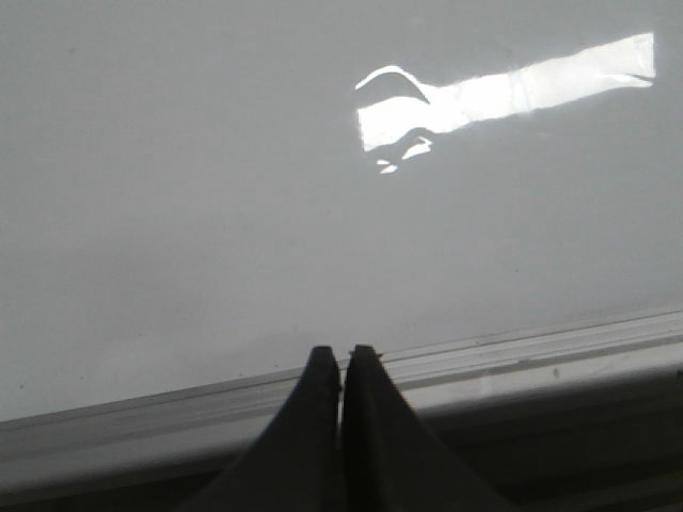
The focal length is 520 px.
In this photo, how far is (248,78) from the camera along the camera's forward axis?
0.178m

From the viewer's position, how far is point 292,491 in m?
0.064

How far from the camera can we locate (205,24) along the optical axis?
0.182 m

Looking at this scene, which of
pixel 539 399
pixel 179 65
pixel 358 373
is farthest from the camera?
pixel 179 65

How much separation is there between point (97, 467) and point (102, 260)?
0.200 ft

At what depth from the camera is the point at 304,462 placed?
0.233 feet

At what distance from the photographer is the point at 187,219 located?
0.169m

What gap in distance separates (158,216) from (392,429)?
11.7 centimetres

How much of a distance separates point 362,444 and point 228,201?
0.354 ft

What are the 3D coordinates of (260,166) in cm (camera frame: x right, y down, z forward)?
(-2.7, -2.2, 17.2)

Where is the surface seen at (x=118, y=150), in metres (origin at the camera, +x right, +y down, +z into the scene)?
(-0.073, -0.028, 0.174)

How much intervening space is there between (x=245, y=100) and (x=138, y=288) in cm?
7.0

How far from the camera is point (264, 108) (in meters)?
0.176

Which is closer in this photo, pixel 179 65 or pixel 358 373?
pixel 358 373

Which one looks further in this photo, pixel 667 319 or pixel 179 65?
pixel 179 65

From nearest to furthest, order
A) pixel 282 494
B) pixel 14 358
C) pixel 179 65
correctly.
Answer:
pixel 282 494 < pixel 14 358 < pixel 179 65

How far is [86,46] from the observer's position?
18.1 cm

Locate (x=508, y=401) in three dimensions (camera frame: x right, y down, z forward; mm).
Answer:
(43, 44, 138)

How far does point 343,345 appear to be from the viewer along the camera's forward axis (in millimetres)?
159

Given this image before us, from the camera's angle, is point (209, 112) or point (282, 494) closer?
point (282, 494)

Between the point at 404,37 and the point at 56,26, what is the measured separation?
0.120 metres

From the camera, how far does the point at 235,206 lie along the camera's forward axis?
17.0 cm

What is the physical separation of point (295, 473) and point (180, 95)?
0.142 metres
